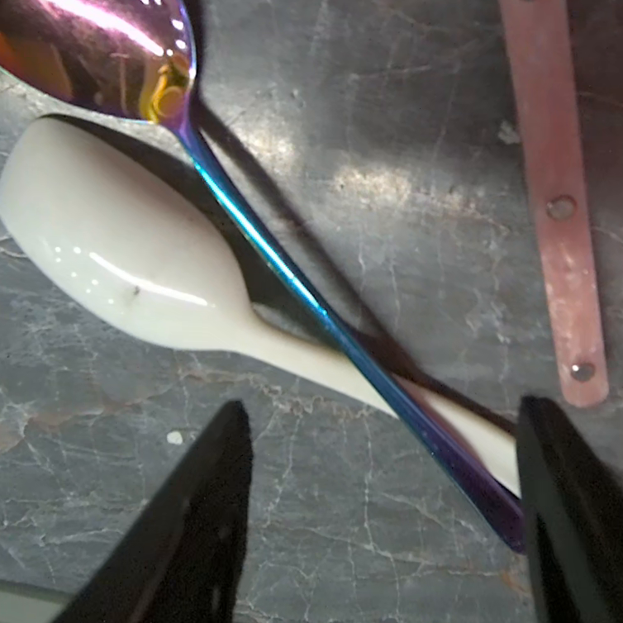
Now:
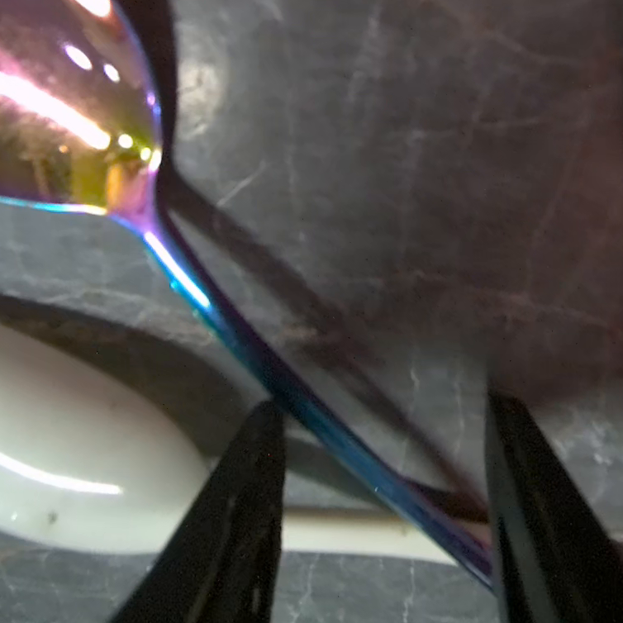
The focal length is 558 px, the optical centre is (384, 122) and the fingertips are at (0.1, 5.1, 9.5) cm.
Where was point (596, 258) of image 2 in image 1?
[477, 167]
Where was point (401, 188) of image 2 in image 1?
[345, 114]
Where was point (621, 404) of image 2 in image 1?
[511, 288]
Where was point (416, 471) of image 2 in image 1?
[368, 339]
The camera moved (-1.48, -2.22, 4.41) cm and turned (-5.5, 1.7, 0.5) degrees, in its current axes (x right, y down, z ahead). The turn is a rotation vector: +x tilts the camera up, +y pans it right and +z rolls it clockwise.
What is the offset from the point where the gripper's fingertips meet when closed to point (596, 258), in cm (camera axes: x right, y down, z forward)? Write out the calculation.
Match in image 1: (477, 167)
Lens distortion: small
With the camera's turn undone = (477, 167) rotated by (5.5, -1.7, -0.5) degrees = (460, 113)
Shift in y = 113 - 258 = -145 px
Pixels from centre = 113 - 122 = -9 px
Depth = (focal length * move down - pixels from centre * move ahead) / shift = (558 * (-2.22) - (-9) * 4.41) / (-145) = (-1238.76 - (-39.69)) / (-145) = -1199.07 / (-145) = 8.3 cm
Right of the camera = (x - centre x) * depth / focal length = (596 - 384) * 8.3 / 558 = 3.2 cm
Down from the camera = (y - centre y) * depth / focal length = (258 - 122) * 8.3 / 558 = 2.0 cm
From the fingertips = (right, down, depth) - fingertips = (3.2, 2.0, 8.3) - (0.1, 5.1, 9.5) = (3.1, -3.1, -1.2) cm
Would the fingertips close on that exact spot? no
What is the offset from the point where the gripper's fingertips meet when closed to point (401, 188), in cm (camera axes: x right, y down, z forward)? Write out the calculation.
Match in image 1: (345, 114)
Lens distortion: small
With the camera's turn undone = (345, 114) rotated by (5.5, -1.7, -0.5) degrees = (328, 61)
Shift in y = 61 - 188 = -127 px
Pixels from centre = 61 - 122 = -61 px
Depth = (focal length * move down - pixels from centre * move ahead) / shift = (558 * (-2.22) - (-61) * 4.41) / (-127) = (-1238.76 - (-269.01)) / (-127) = -969.75 / (-127) = 7.6 cm
Right of the camera = (x - centre x) * depth / focal length = (401 - 384) * 7.6 / 558 = 0.2 cm
Down from the camera = (y - centre y) * depth / focal length = (188 - 122) * 7.6 / 558 = 0.9 cm
From the fingertips = (right, down, depth) - fingertips = (0.2, 0.9, 7.6) - (0.1, 5.1, 9.5) = (0.1, -4.2, -1.9) cm
Would the fingertips close on that exact spot? no
